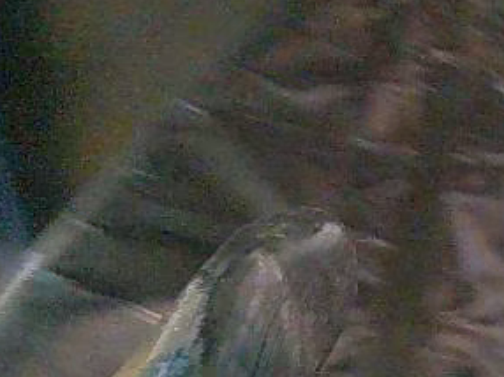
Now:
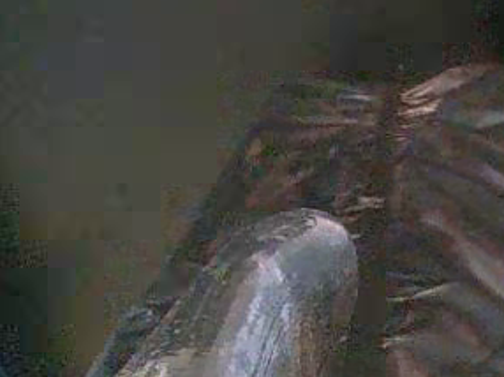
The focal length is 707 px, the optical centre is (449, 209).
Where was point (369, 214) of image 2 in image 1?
[442, 68]
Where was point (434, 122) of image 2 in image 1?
out of view
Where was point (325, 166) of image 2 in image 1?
[396, 10]
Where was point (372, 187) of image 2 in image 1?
[446, 42]
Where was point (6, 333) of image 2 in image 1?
[19, 124]
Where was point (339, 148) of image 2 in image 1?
out of view
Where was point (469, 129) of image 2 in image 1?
out of view
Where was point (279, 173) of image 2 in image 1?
[348, 6]
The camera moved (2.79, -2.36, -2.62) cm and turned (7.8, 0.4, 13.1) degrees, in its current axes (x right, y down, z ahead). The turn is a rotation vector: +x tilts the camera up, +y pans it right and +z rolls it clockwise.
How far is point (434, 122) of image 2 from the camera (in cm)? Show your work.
Match in image 1: out of view, so can't triangulate
Depth ≈ 53.9 cm
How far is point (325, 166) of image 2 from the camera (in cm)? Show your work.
Match in image 1: (396, 10)
Lens distortion: small
With the camera's turn undone = (396, 10) rotated by (-7.8, -0.4, -13.1) degrees = (361, 127)
Parallax in y = 127 - 166 = -39 px
Pixels from centre = 127 - 209 = -82 px
Depth = (focal length × move down - pixels from centre × move ahead) / parallax = (707 × (-2.36) - (-82) × (-2.62)) / (-39) = (-1668.52 - 214.84) / (-39) = -1883.36 / (-39) = 48.3 cm
